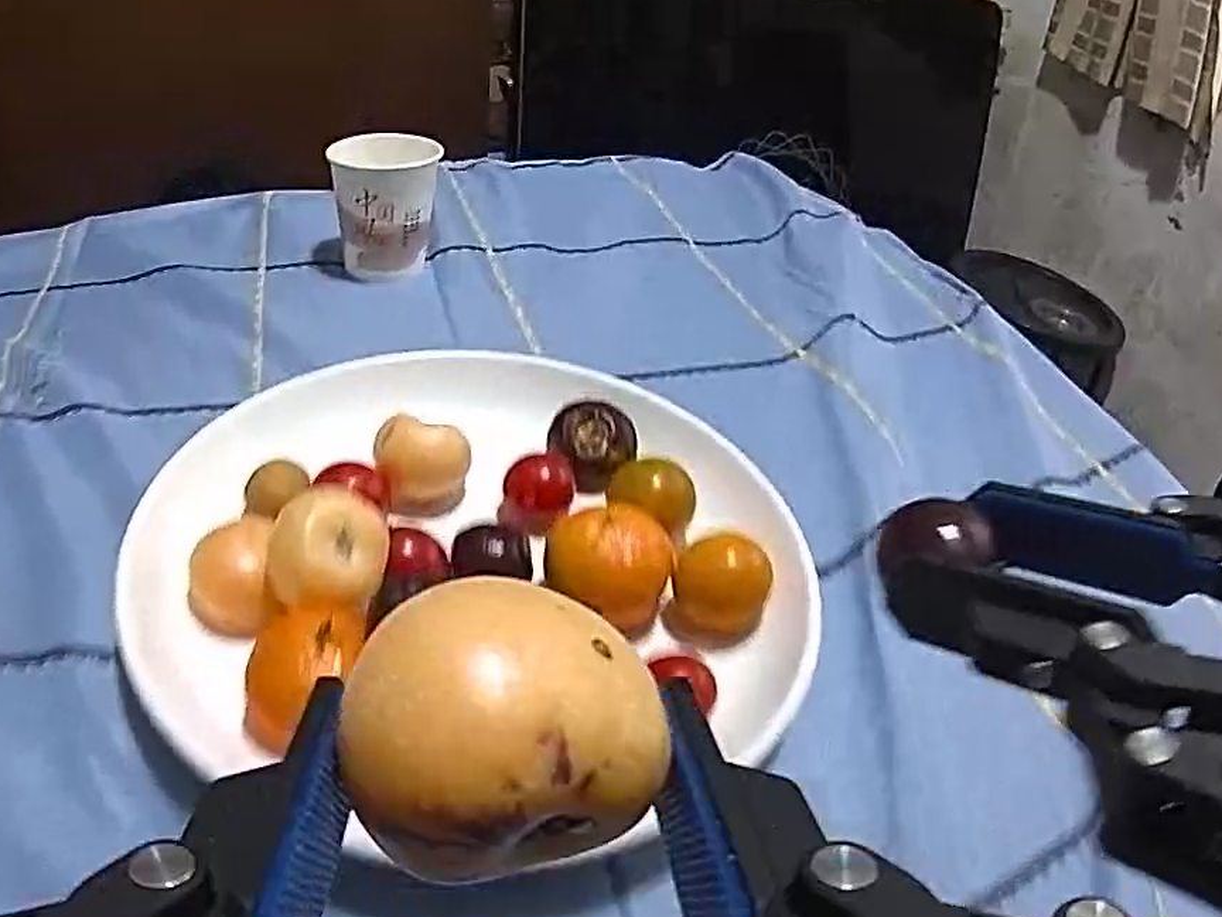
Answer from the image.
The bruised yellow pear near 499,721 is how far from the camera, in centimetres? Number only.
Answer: 9.4
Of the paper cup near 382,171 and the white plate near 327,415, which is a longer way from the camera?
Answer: paper cup
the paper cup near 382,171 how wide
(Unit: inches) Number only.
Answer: 2.4
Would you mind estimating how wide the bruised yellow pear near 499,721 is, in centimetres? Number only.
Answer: 3.9
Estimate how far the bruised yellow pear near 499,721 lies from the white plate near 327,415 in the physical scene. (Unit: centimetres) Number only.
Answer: 31.0
